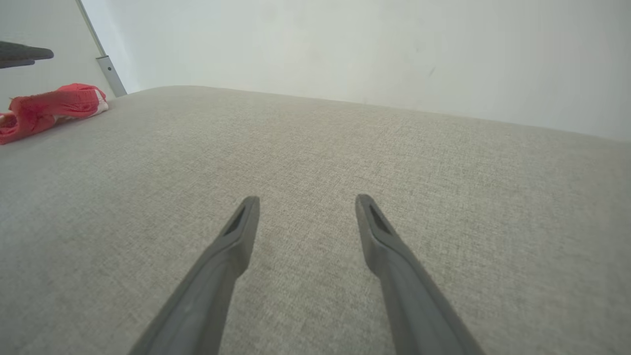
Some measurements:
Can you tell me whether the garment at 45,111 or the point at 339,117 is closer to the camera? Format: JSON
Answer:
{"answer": "point at 339,117"}
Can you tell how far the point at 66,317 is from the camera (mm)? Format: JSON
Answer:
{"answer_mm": 101}
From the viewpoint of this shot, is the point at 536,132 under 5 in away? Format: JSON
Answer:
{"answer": false}
